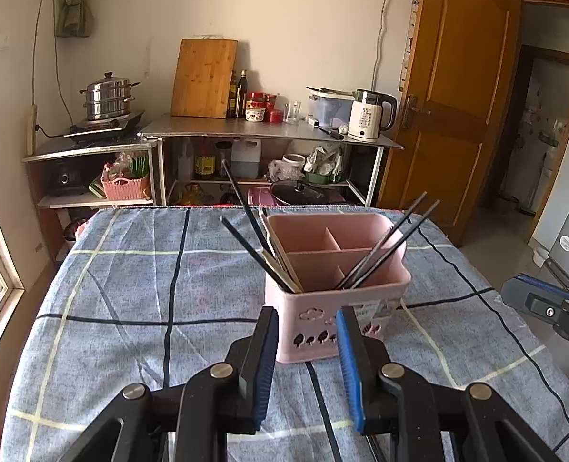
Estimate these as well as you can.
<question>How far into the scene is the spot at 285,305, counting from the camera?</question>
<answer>0.269 meters.</answer>
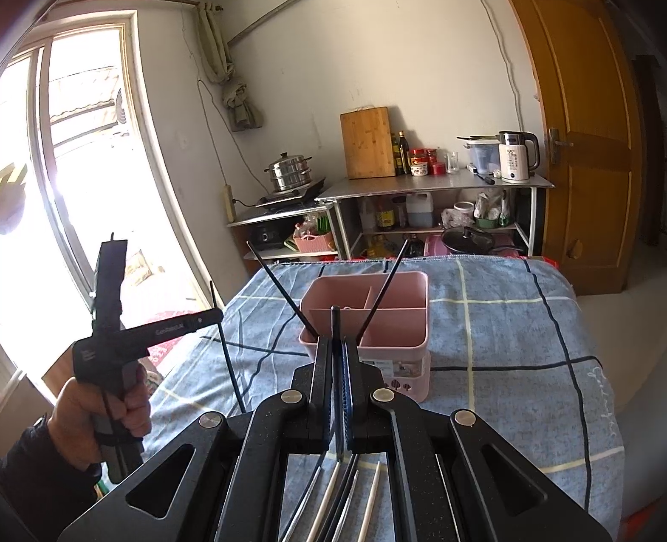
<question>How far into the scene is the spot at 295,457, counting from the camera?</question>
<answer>0.261 meters.</answer>
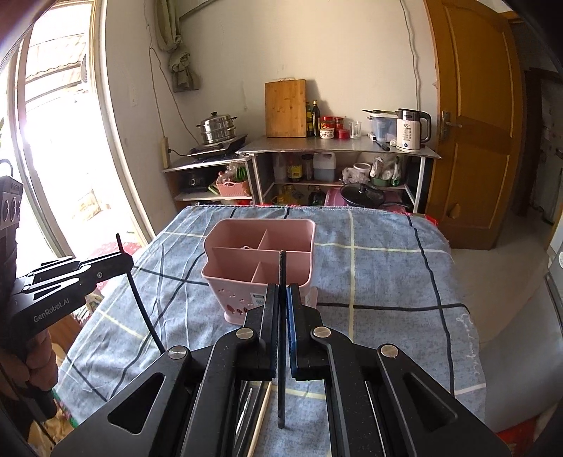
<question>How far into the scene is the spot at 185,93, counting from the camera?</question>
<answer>1.423 meters.</answer>
